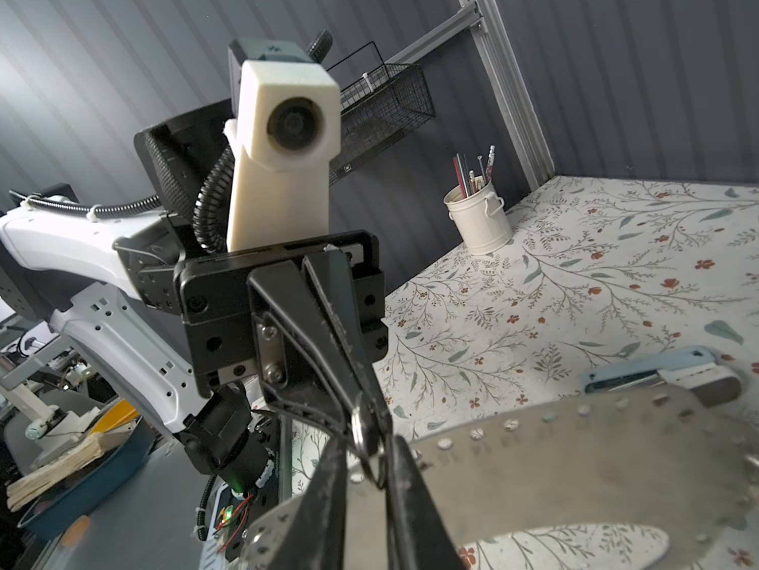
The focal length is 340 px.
the stapler near 688,366 left-right relation to gripper	Right.
the stapler near 688,366 observed depth	29 cm.
